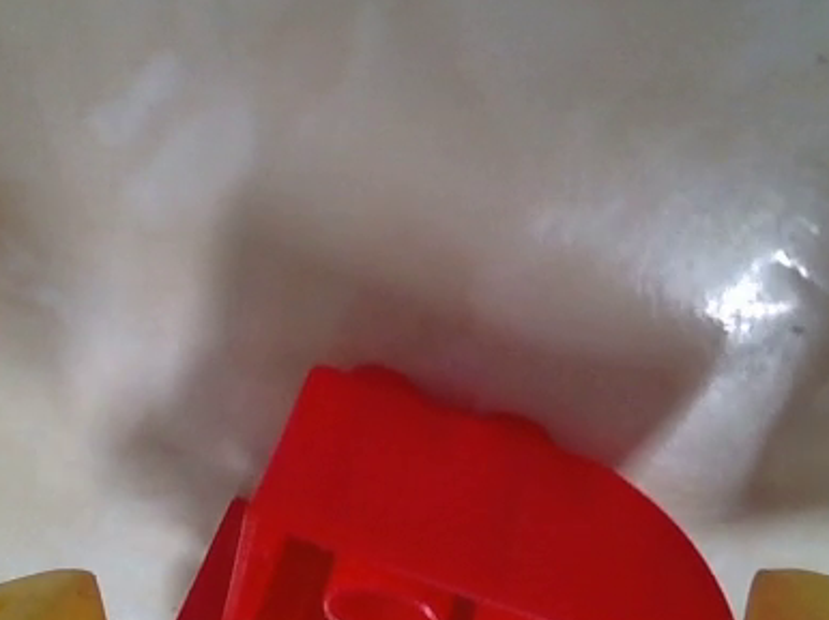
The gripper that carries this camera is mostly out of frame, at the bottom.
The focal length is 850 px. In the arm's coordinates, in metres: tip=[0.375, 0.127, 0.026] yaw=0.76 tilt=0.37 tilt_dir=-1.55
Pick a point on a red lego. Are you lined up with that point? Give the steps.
Red lego: pixel (422, 539)
Where the gripper would land: (424, 611)
Offset right in the image ≈ 0.001 m
Offset up in the image ≈ 0.020 m
Image right, in the arm's axes = (cos(yaw), sin(yaw)) = (cos(0.76), sin(0.76)) = (0.725, 0.689)
Image up, in the arm's axes = (-sin(yaw), cos(yaw)) = (-0.689, 0.725)
Move = offset right * image right + offset up * image up = 0.001 * (0.725, 0.689) + 0.020 * (-0.689, 0.725) = (-0.013, 0.015) m
Goal = tip + move = (0.375, 0.127) + (-0.013, 0.015) = (0.362, 0.142) m
Length of the move = sqrt((-0.013)^2 + 0.015^2) = 0.01985 m
Lined up (within 0.02 m)? 0.01985 < 0.02, so yes
